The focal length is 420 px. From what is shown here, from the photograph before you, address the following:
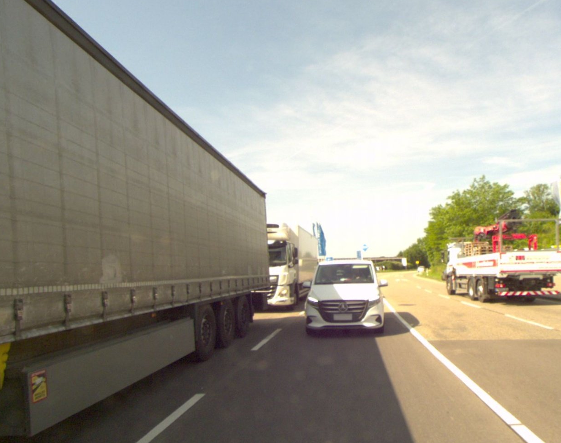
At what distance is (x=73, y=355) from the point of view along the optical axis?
4918mm

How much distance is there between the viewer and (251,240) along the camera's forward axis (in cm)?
1121

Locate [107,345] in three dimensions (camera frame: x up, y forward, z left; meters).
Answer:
(-1.62, 5.55, 2.18)

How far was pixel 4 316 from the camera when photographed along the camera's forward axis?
11.0ft

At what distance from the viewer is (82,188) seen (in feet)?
14.6

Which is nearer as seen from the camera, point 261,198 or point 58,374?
point 58,374

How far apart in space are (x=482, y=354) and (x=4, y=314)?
7211 mm

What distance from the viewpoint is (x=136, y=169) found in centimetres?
545

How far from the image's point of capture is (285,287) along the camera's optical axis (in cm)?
1597

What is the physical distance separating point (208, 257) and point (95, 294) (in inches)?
134

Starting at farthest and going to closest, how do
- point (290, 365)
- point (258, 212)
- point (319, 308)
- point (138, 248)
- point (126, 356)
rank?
point (258, 212) > point (319, 308) > point (290, 365) > point (138, 248) > point (126, 356)

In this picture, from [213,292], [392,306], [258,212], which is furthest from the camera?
[392,306]

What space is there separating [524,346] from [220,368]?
240 inches

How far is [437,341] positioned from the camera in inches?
344

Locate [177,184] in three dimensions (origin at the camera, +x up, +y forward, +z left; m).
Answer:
(0.52, 6.75, 1.51)

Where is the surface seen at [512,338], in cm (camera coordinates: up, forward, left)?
(-269, 877, -540)

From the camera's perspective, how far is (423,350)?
774 cm

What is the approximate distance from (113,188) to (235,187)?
5.25 metres

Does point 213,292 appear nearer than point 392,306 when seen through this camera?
Yes

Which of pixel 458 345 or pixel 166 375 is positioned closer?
pixel 166 375

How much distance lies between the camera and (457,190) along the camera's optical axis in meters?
50.8

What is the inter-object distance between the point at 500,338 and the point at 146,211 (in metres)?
7.96

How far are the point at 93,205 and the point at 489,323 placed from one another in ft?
35.6
